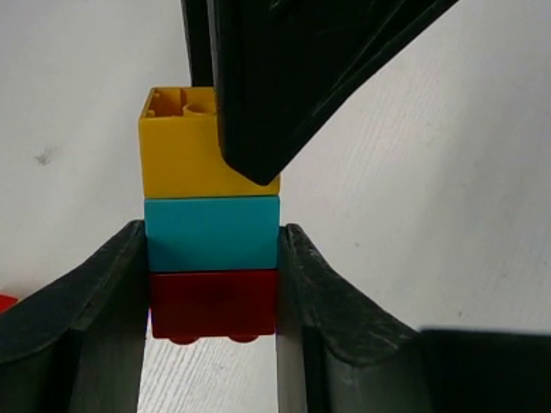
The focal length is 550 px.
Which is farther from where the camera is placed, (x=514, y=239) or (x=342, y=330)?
(x=514, y=239)

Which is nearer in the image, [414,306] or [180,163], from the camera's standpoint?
[180,163]

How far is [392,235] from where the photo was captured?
1.192 ft

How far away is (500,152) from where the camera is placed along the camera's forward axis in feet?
1.195

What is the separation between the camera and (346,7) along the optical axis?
0.333 feet

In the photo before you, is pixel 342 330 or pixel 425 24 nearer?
pixel 342 330

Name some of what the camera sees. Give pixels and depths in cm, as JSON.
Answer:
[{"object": "yellow brick", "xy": [208, 156], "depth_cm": 12.2}, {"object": "teal brick", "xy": [209, 234], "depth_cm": 12.8}, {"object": "red brick", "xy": [214, 306], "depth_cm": 13.5}]

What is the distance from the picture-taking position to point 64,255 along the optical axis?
39.4cm

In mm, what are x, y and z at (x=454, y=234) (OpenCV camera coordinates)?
(111, 17, 358)

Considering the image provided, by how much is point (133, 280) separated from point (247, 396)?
10.23 inches

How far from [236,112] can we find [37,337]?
0.184 feet

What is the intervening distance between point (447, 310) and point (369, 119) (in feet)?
0.437

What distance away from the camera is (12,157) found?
41.9cm

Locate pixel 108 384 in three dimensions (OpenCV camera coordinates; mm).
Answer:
(-29, 31, 95)

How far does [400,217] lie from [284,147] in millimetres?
262

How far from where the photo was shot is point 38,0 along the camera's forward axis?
1.478ft

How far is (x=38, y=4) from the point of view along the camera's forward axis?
0.449 meters

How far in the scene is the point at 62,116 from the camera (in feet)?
1.380
